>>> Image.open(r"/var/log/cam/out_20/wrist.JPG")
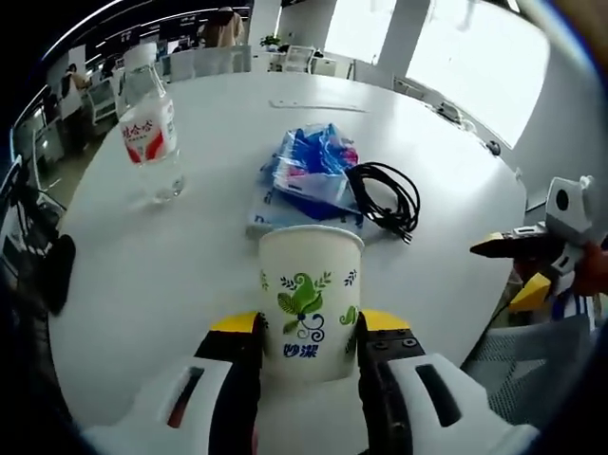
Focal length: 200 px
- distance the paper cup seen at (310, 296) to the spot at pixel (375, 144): 366 mm.
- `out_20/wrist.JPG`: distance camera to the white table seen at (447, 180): 352 mm.
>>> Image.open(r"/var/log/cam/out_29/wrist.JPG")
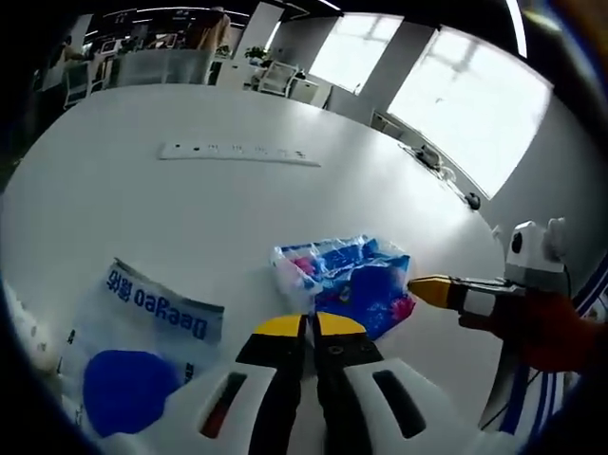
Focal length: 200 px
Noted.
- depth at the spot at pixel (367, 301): 159 mm.
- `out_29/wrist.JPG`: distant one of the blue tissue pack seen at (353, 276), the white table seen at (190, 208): The white table.
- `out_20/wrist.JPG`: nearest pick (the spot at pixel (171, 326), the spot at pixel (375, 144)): The spot at pixel (171, 326).
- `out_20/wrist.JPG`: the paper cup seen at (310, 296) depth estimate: 89 mm.
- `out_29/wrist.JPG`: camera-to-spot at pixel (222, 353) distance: 113 mm.
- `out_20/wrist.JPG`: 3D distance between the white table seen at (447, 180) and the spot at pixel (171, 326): 500 mm.
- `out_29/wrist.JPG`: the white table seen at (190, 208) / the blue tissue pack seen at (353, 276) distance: 176 mm.
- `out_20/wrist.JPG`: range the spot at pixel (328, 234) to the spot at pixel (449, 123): 1400 mm.
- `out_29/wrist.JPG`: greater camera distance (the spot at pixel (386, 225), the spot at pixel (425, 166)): The spot at pixel (425, 166).
